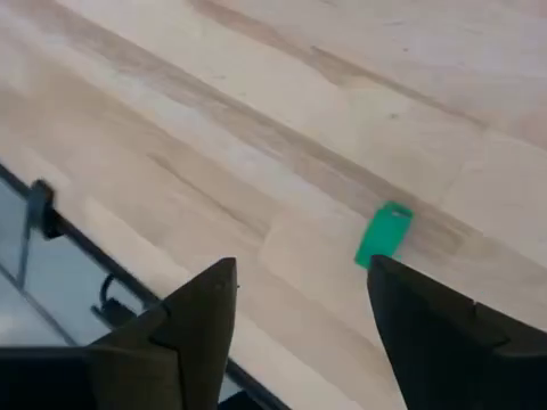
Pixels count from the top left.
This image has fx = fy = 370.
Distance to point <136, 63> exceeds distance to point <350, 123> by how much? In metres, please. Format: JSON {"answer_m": 0.062}
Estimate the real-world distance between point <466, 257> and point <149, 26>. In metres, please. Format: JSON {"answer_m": 0.250}
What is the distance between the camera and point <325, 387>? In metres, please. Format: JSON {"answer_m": 0.253}
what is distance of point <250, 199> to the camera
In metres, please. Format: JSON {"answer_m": 0.247}
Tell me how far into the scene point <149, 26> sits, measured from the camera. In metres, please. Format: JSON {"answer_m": 0.254}
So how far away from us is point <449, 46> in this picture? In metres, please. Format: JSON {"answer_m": 0.175}
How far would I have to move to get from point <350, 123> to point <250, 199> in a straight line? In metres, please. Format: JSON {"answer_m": 0.083}
